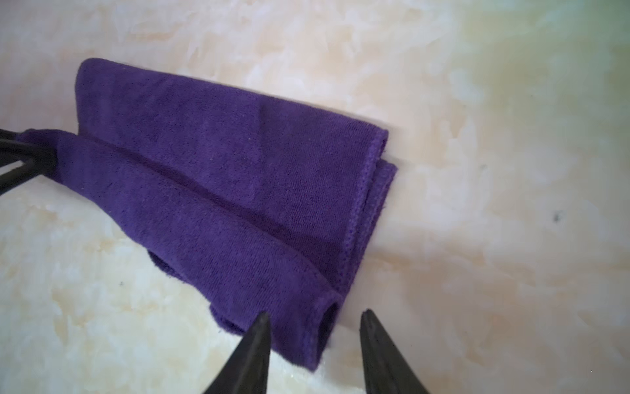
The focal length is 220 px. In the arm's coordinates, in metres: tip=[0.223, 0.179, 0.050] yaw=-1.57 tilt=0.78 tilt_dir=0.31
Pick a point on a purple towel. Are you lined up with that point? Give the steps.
Purple towel: at (243, 182)
Going straight down, the gripper lands at: (313, 321)
Gap right in the picture ~ -0.052 m
Gap up in the picture ~ 0.071 m
Picture right, in the arm's axes = (cos(yaw), sin(yaw)) = (cos(-1.57), sin(-1.57)) = (0.001, -1.000)
Picture up, in the arm's axes = (-sin(yaw), cos(yaw)) = (1.000, 0.001)
Move = gap right * picture right + gap up * picture up = -0.052 * (0.001, -1.000) + 0.071 * (1.000, 0.001) = (0.071, 0.052) m
New position = tip + move = (0.223, 0.179) + (0.071, 0.052) = (0.294, 0.231) m
Distance to move = sqrt(0.071**2 + 0.052**2) = 0.088 m
Lined up (within 0.02 m)? 0.088 >= 0.02, so no
